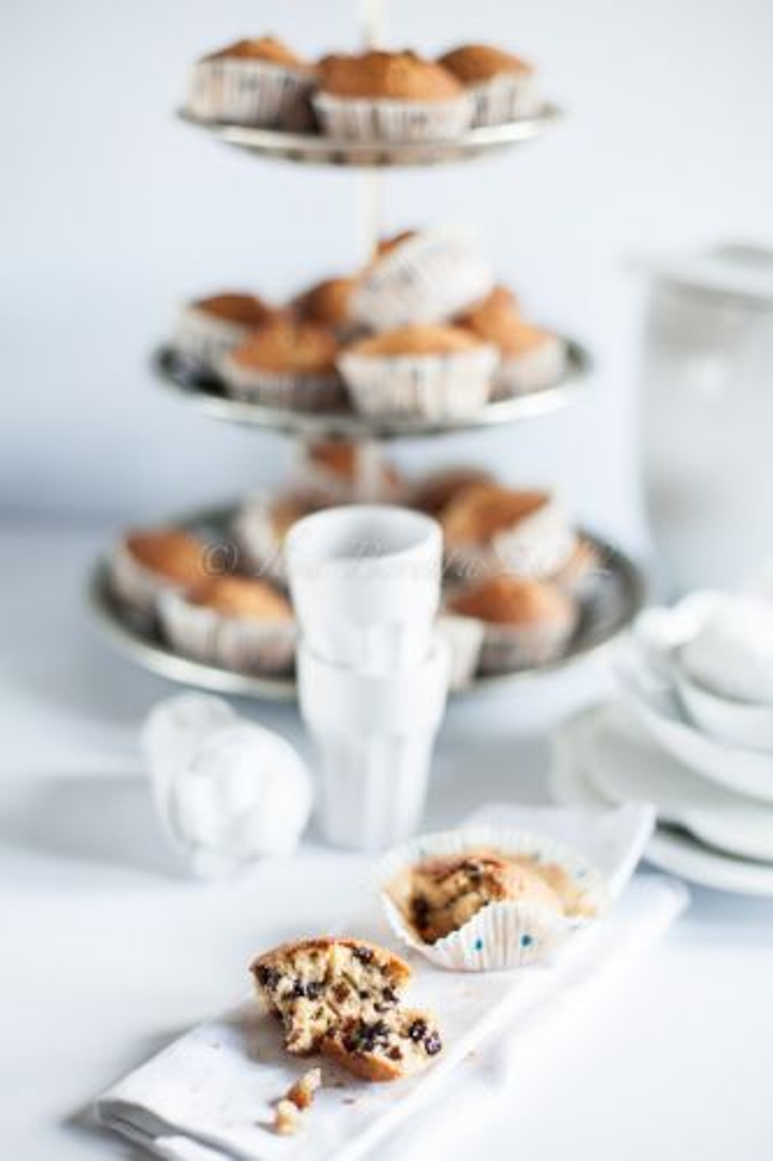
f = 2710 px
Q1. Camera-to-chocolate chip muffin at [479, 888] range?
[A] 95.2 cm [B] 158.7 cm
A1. A

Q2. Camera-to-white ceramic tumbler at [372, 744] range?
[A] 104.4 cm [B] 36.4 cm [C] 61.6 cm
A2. A

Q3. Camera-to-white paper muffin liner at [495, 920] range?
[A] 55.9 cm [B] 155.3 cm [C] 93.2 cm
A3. C

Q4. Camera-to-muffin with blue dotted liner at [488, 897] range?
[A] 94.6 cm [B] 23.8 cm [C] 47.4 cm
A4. A

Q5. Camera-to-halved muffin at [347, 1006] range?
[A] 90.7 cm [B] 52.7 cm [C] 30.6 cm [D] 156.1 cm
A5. A

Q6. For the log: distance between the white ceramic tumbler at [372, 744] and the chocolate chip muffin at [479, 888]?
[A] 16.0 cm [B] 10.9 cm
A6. B

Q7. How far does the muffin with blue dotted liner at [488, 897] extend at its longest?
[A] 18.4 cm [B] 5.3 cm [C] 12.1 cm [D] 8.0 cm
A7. D

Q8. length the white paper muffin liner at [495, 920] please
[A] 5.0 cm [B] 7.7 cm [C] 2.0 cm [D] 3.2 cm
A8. B

